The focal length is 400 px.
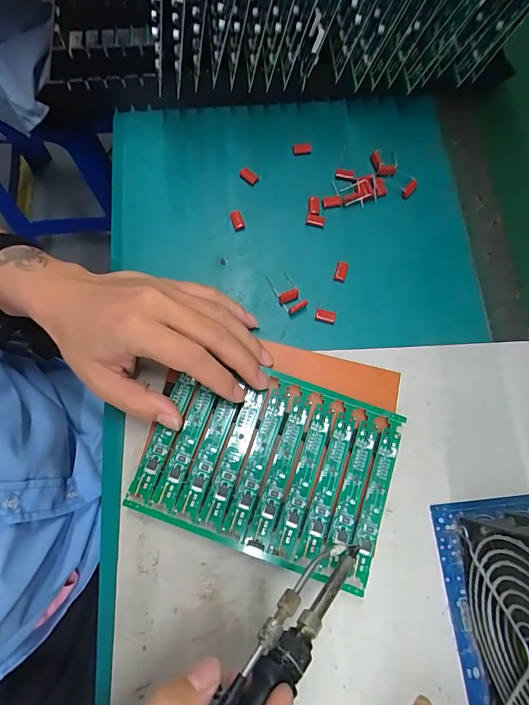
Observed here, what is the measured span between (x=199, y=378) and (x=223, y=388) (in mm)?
18

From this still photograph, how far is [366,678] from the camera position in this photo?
254mm

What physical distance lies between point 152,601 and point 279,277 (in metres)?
0.248

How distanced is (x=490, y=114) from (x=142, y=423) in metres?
0.435

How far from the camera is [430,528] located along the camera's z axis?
278 millimetres

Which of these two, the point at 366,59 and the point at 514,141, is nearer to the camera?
the point at 366,59

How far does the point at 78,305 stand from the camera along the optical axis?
27.4cm

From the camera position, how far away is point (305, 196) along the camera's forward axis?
345 mm

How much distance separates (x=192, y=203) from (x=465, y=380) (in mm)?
265

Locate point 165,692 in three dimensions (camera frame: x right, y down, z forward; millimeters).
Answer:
(-47, 161, 188)

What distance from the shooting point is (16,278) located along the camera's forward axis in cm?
29.1

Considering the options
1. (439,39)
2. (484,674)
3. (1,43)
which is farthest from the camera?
(1,43)

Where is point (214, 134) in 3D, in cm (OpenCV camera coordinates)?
(-4.4, -19.3, 35.1)

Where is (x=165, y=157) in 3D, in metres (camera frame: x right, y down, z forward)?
(-0.087, -0.173, 0.351)

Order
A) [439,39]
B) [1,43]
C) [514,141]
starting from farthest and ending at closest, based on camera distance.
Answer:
[1,43] → [514,141] → [439,39]

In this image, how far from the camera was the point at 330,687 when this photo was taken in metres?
0.250

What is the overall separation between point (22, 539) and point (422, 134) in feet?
1.617

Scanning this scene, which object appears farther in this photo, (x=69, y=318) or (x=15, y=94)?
(x=15, y=94)

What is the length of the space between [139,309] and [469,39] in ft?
1.140

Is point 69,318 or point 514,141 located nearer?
point 69,318

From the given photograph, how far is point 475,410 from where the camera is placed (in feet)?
0.980

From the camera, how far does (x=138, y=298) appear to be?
10.10 inches

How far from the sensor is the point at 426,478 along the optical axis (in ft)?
0.940
